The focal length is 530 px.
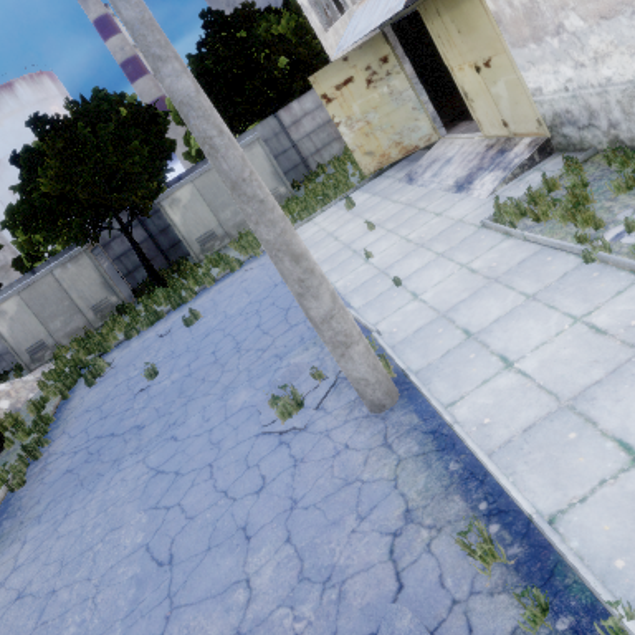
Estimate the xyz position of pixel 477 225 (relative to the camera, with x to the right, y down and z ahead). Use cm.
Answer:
(318, -191, 1072)

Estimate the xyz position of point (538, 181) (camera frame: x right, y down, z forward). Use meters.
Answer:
(4.50, -2.87, 10.90)

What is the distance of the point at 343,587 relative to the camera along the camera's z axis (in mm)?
5566

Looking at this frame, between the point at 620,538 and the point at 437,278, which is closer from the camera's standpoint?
the point at 620,538

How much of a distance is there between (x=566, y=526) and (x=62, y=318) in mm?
22667

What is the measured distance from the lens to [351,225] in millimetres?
15522

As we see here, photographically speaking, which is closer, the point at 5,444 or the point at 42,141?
the point at 5,444

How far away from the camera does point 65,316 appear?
75.6ft

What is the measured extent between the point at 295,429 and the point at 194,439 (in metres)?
2.46

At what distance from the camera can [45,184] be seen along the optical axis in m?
18.5

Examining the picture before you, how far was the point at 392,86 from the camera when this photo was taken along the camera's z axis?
16037 millimetres

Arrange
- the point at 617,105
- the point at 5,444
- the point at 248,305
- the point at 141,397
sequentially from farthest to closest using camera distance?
the point at 5,444
the point at 248,305
the point at 141,397
the point at 617,105

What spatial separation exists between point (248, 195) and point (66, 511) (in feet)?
24.4

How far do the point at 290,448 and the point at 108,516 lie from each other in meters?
3.61

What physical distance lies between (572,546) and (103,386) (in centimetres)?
1379

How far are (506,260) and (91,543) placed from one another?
8080 millimetres

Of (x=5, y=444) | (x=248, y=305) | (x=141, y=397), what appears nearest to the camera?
(x=141, y=397)

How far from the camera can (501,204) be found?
10.1 m

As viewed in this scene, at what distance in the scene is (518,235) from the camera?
9256mm

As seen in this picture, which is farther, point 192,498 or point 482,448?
point 192,498

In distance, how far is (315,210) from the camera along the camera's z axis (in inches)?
757

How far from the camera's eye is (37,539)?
388 inches

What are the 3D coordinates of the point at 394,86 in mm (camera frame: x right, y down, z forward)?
(2408, -7333, 16010)
